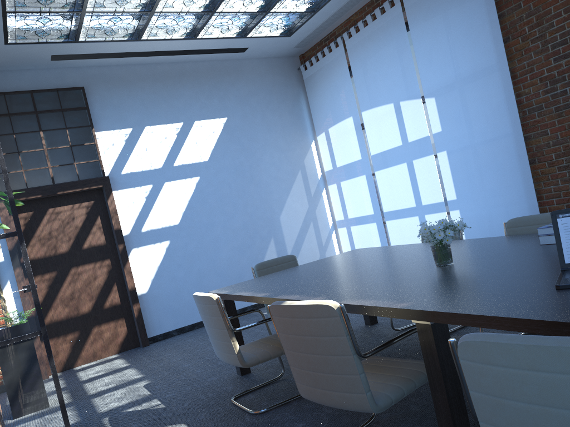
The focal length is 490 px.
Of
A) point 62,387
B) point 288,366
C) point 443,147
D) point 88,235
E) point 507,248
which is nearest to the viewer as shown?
point 507,248

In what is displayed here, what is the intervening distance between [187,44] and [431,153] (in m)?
3.68

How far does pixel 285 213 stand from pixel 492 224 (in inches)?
135

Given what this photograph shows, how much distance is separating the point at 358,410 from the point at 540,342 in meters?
1.33

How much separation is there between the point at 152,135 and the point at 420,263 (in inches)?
201

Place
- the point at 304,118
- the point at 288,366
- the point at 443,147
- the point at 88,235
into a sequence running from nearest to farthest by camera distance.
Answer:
the point at 288,366 → the point at 443,147 → the point at 88,235 → the point at 304,118

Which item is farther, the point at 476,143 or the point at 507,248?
the point at 476,143

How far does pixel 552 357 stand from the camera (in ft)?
3.70

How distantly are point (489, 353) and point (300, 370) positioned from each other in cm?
140

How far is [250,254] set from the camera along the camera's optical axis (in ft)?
25.7

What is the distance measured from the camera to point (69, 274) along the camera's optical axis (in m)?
6.63

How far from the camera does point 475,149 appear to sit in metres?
5.77

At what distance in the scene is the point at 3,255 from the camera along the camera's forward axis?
3.97m

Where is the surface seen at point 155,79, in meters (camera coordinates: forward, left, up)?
(7.34, 1.93, 2.29)

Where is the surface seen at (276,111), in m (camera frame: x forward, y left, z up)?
(8.27, 0.14, 2.04)

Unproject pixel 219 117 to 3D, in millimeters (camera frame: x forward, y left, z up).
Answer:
(7776, 1031, 1833)

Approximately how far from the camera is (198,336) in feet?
22.2

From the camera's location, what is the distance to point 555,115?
4956 mm

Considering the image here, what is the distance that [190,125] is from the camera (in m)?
7.54

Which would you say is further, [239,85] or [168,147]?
[239,85]

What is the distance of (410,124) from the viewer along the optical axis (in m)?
6.56

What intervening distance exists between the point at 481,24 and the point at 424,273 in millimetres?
3676

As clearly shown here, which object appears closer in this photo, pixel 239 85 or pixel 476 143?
pixel 476 143
